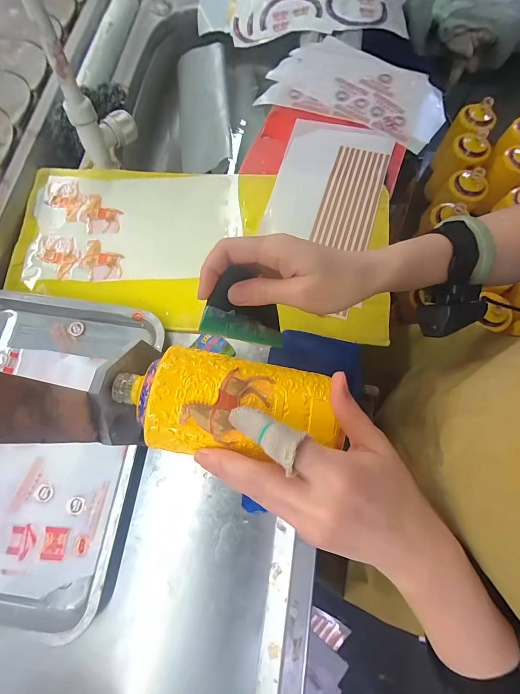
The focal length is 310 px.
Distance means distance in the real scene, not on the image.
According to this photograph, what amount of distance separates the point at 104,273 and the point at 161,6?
0.563m

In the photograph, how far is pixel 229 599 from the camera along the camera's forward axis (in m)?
0.305

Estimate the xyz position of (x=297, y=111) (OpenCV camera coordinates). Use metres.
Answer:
(0.059, -0.371, 0.483)

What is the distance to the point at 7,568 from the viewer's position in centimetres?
32.1

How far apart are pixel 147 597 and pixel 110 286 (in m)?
0.366

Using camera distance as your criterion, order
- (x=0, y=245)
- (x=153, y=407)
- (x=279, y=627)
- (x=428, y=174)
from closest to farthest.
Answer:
(x=153, y=407) < (x=279, y=627) < (x=0, y=245) < (x=428, y=174)

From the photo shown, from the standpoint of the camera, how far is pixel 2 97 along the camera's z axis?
489mm

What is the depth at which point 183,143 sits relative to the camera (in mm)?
612

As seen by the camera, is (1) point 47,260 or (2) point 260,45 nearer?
(1) point 47,260

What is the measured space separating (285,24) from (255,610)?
2.863ft

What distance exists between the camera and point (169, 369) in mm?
232

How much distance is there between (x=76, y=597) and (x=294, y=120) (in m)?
0.685

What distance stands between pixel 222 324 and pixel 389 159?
0.388 metres

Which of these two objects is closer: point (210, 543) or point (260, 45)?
point (210, 543)

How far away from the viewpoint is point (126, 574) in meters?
0.320

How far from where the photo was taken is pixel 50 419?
209 mm

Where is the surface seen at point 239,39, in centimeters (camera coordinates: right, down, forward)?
(-3.7, -56.2, 56.0)

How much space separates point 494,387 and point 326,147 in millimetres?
423

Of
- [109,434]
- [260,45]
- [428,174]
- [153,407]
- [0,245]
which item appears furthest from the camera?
[428,174]

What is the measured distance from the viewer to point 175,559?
0.321m

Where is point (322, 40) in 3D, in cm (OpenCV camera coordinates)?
(10.8, -53.4, 53.4)

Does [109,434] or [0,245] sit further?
[0,245]

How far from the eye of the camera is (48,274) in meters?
0.424
